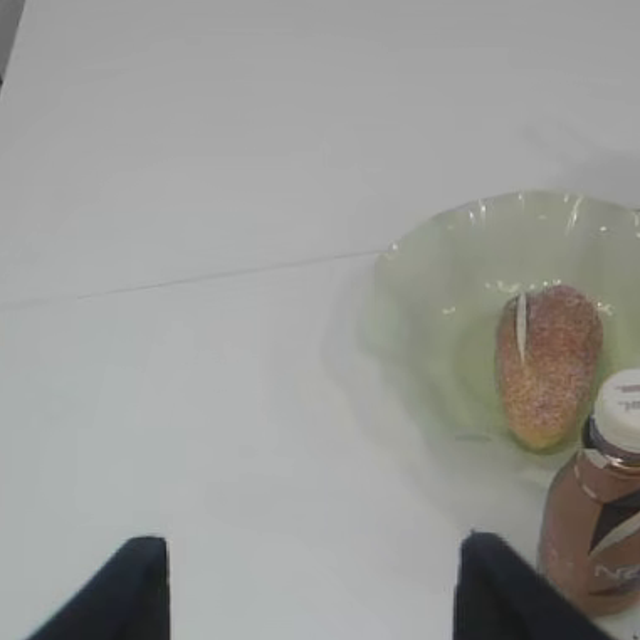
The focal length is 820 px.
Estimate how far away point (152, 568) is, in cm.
10.5
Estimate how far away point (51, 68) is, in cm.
88.1
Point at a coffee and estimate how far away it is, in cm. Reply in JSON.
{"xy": [613, 494], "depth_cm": 35.5}
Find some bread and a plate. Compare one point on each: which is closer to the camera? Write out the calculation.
Bread: pixel (546, 361), depth ~ 47.5 cm
Plate: pixel (429, 276), depth ~ 56.7 cm
Compare the depths: 47.5 < 56.7
Answer: bread
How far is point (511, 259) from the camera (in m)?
0.579
